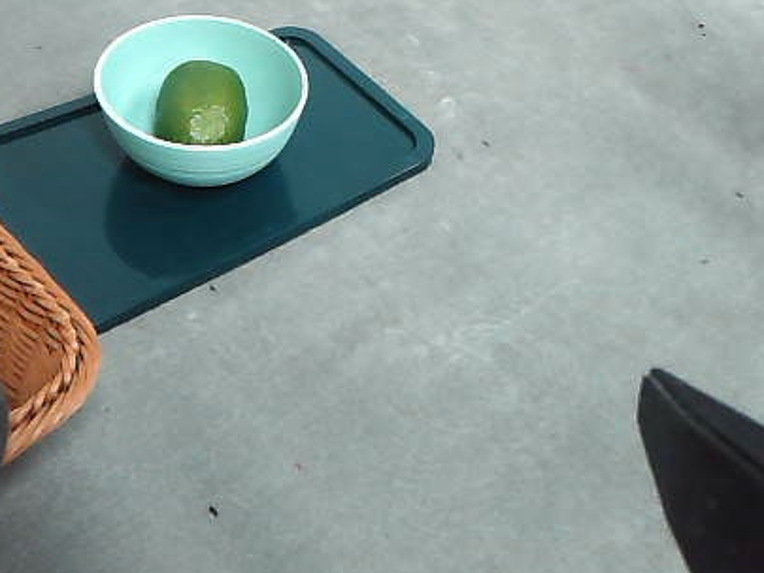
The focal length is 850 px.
Hey, can you tell me whether the dark tray @ (127, 238) is to the left of the gripper? Return a boolean.
True
If the gripper moves 60 cm straight forward, do its fingertips overshoot the position level with the dark tray @ (127, 238)? Return a boolean.
True
